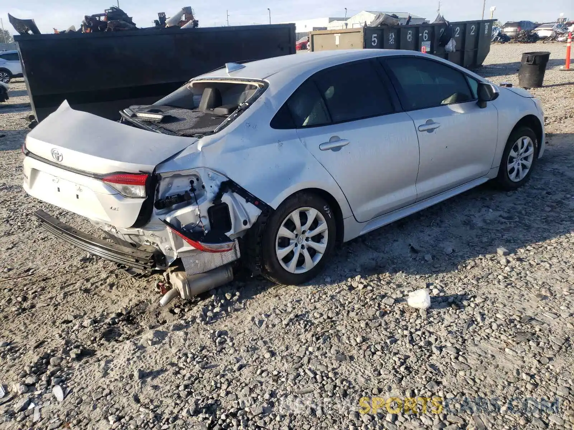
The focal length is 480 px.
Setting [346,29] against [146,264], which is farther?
[346,29]

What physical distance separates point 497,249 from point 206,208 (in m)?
2.55

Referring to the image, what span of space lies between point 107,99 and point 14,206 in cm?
261

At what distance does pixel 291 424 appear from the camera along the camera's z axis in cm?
250

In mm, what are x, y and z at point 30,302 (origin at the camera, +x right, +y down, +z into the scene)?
(-2013, 691, 3797)

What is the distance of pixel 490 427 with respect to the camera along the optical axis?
240cm

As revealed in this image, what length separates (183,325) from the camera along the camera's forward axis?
3.41m

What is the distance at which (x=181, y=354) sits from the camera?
311 cm

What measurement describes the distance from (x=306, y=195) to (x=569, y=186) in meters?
3.53

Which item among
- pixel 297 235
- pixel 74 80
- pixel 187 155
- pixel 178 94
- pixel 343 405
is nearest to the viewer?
pixel 343 405

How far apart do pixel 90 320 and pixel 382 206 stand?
2.49 meters

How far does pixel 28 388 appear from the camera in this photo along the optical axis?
9.39 ft

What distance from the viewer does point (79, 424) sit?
8.47 feet

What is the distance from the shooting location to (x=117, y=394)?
277 cm

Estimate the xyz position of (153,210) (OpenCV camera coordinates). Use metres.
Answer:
(-0.86, -0.03, 3.11)

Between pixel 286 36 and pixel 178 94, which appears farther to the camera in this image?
pixel 286 36

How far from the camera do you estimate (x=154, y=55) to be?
8.09 meters

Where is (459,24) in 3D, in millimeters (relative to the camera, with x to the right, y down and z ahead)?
(5758, -6382, 16203)

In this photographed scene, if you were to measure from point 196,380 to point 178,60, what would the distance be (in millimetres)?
6751

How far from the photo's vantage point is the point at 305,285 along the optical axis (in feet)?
12.6

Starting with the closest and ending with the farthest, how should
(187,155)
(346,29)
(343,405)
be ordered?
1. (343,405)
2. (187,155)
3. (346,29)

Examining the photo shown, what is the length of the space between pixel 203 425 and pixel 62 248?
2934 millimetres

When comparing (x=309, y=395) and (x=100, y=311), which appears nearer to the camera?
(x=309, y=395)
